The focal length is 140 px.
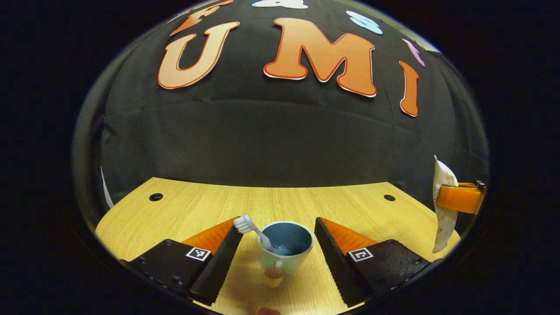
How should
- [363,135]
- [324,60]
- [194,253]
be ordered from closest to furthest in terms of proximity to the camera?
[194,253] → [324,60] → [363,135]

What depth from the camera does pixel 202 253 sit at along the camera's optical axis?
64mm

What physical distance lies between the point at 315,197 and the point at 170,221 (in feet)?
1.544

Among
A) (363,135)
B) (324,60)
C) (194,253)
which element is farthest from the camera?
(363,135)

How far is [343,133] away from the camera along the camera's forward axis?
1.456ft

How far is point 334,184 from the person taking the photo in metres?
0.532

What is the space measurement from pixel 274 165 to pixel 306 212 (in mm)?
200

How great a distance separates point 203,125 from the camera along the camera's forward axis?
368mm

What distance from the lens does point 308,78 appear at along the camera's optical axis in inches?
13.48

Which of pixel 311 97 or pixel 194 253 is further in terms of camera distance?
pixel 311 97

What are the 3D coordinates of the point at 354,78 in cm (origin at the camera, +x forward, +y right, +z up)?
(34.3, 25.5, 32.2)

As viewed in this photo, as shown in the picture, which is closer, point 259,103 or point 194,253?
point 194,253

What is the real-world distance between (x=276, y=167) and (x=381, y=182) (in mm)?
563

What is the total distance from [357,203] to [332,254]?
0.427 metres

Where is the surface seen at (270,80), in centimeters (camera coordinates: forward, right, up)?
(33.7, -2.5, 26.3)

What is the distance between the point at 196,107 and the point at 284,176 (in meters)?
0.387

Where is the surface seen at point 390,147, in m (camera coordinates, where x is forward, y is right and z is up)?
(0.491, 0.509, 0.072)

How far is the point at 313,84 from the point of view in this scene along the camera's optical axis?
0.354m

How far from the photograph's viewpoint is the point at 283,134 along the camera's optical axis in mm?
415

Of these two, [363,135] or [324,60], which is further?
[363,135]

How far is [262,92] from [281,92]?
54mm

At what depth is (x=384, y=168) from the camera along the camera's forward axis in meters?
0.539

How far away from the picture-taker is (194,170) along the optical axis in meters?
0.432
